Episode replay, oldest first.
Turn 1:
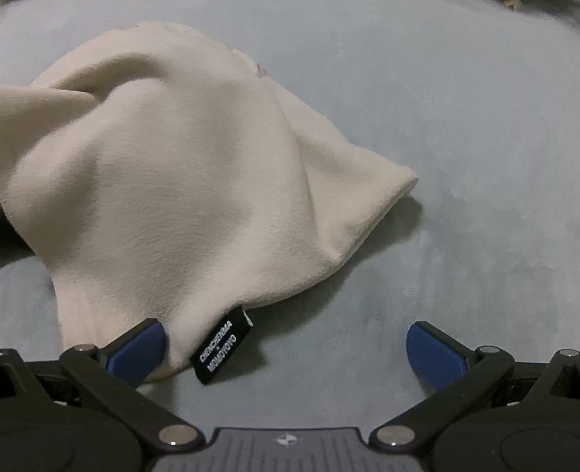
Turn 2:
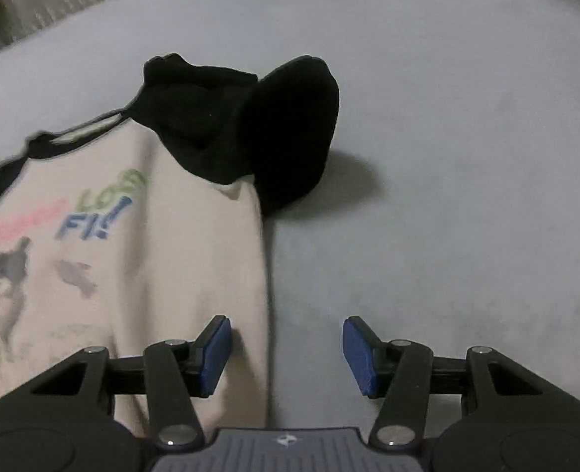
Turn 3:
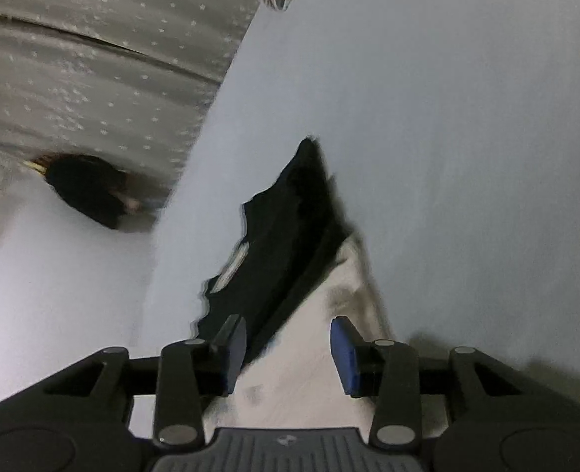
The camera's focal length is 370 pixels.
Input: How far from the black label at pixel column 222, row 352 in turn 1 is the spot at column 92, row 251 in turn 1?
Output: Just about 7.6 centimeters.
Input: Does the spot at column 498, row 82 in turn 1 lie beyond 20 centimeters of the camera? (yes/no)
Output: yes
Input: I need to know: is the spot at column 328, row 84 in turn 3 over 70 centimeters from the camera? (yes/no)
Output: no
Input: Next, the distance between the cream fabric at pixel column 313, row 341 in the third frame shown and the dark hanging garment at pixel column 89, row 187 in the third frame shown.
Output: Looks like 277.3 centimeters.
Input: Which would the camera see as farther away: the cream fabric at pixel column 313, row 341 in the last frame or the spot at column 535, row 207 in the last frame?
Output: The cream fabric at pixel column 313, row 341 in the last frame is further.
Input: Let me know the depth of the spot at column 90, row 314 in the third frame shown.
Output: About 216.6 centimeters from the camera.
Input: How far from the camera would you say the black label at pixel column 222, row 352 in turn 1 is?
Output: Depth: 13.5 centimeters.
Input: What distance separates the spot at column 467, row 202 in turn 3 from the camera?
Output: 16.3 centimeters from the camera.
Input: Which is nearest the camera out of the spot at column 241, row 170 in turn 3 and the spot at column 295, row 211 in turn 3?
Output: Looks like the spot at column 295, row 211 in turn 3.
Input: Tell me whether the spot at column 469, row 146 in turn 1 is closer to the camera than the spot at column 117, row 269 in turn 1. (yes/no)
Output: no
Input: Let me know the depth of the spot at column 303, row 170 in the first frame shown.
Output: 16.8 centimeters, roughly.
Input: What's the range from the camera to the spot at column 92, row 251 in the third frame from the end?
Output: It's about 15.2 centimeters away.
